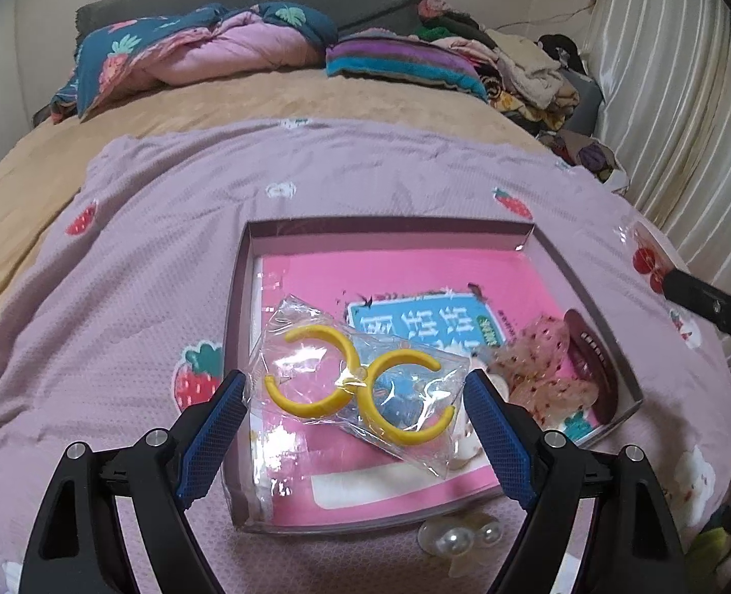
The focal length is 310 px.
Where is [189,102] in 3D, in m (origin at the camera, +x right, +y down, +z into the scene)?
(-0.457, -0.513, 0.610)

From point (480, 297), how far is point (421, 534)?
0.201m

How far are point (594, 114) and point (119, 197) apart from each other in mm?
2147

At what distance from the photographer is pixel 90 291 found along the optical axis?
192mm

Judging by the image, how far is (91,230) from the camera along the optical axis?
239 mm

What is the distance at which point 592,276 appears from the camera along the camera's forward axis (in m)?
0.318

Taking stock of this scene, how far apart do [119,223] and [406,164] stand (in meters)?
0.378

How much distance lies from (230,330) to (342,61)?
3.328ft

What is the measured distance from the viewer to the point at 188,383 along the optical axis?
17.8 cm

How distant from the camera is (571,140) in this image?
123.9 centimetres

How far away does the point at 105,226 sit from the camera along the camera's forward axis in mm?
257

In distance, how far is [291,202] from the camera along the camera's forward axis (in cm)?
31.4

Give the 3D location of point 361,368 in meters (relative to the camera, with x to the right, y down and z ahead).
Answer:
(-0.001, 0.025, 0.107)

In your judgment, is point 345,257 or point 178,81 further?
point 178,81

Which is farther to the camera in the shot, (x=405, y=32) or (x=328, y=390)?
(x=405, y=32)

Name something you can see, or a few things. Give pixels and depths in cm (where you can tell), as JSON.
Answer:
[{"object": "clear bag", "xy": [405, 394]}, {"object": "dark red hair clip", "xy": [589, 362], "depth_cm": 21.5}, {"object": "shallow box", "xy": [386, 224], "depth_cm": 27.9}, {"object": "lilac strawberry blanket", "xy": [151, 275], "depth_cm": 22.1}, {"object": "spotted sheer bow", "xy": [543, 357], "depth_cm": 20.4}]

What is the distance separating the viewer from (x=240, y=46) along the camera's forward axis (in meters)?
0.739

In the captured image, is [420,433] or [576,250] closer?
[420,433]
